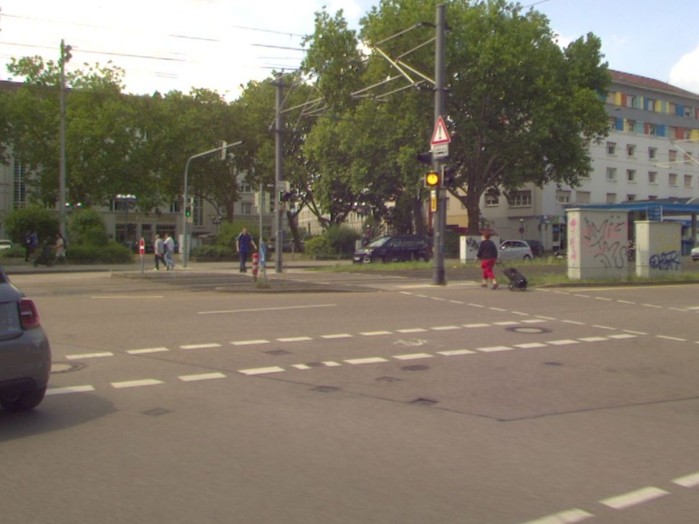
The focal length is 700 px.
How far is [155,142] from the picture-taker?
246ft

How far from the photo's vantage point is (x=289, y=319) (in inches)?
495

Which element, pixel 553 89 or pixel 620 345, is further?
pixel 553 89

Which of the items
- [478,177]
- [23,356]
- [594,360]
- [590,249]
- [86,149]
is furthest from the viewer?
[86,149]

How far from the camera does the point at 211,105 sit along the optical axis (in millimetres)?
71607

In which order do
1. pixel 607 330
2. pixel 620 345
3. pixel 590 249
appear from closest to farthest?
1. pixel 620 345
2. pixel 607 330
3. pixel 590 249

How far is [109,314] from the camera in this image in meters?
13.0

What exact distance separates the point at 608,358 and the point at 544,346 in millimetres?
1175

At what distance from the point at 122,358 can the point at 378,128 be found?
43604 mm

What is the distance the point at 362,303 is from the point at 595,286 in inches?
328

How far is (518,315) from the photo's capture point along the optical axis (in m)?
13.7

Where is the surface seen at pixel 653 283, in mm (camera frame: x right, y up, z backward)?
(9265, -647, -20929)

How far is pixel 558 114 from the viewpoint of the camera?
49807 mm

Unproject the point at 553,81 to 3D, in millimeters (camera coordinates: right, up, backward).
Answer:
(14311, 12079, -47894)

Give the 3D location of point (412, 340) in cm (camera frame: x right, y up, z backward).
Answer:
(94, -111, -1039)

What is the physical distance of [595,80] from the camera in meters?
51.1

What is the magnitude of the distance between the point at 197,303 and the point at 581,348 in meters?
8.16

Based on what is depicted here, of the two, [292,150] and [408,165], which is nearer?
[408,165]

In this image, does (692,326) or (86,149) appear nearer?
(692,326)

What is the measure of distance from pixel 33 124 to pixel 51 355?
64.3 metres

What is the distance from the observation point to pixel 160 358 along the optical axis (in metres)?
8.71

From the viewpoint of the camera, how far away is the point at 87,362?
8.42m

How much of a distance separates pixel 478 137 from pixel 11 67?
4566cm
